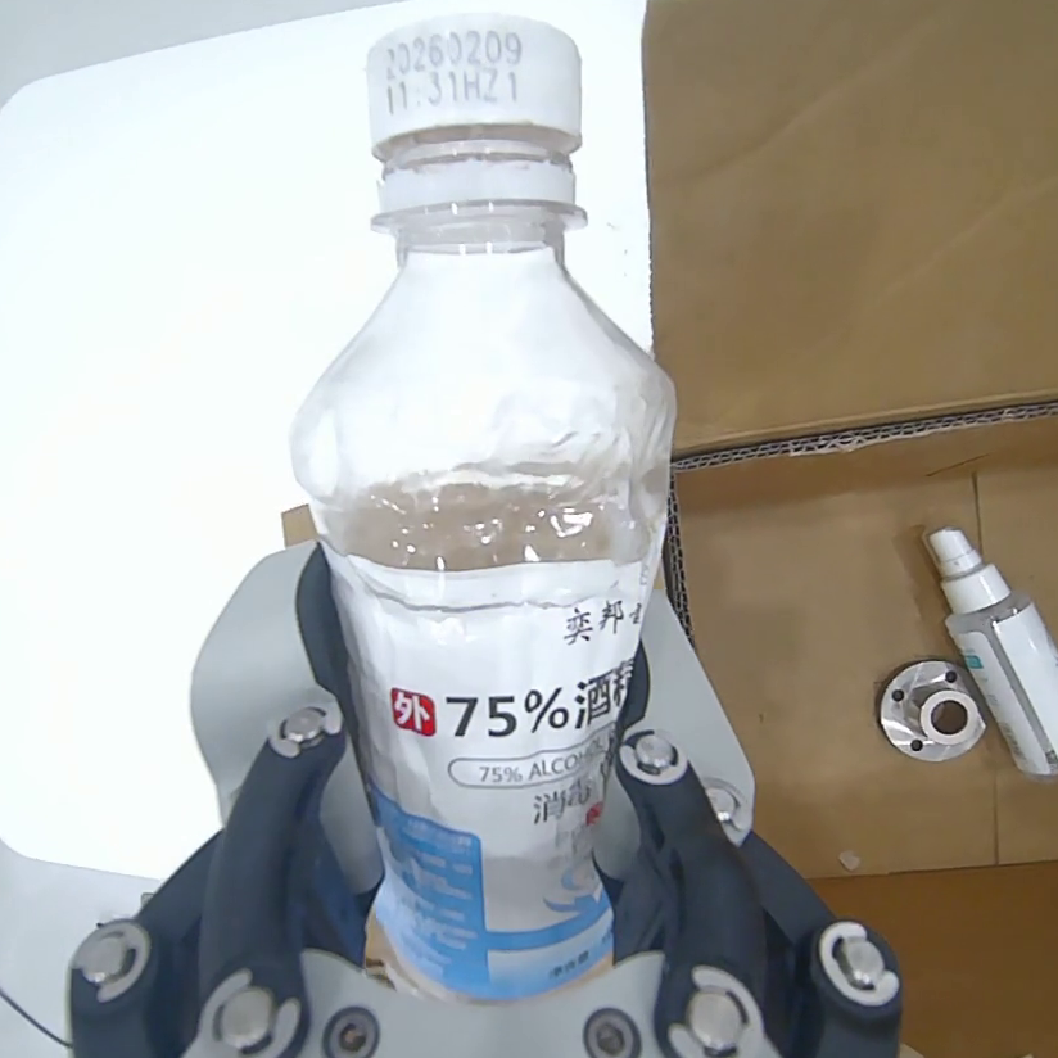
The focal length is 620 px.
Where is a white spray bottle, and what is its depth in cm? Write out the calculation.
Position in the image: (998, 629)
Endpoints: (971, 671), (1048, 632)
Size in the image = sqrt((1048 - 971)^2 + (671 - 632)^2) = 86 px
Physical size ≈ 4.0 cm
Depth = focal length * physical size / size in the image = 620 * 4.0 / 86 = 28.8 cm
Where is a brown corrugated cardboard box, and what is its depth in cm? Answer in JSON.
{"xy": [991, 225], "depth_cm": 14.3}
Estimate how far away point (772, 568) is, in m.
0.350
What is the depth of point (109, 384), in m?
0.429
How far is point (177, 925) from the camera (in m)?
0.077
